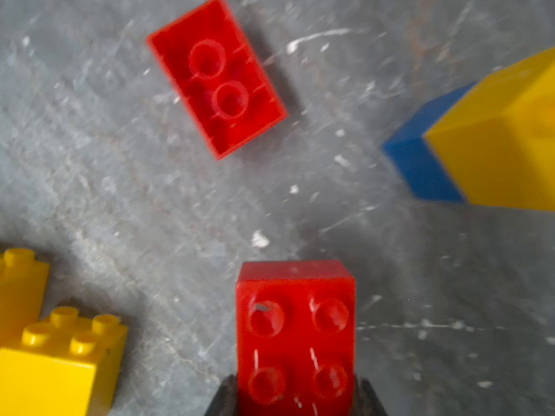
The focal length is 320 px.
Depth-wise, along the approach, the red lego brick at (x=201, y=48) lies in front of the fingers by 7.0 centimeters.
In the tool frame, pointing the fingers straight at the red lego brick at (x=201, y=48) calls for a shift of 3.9 centimeters to the left and 8.4 centimeters up.
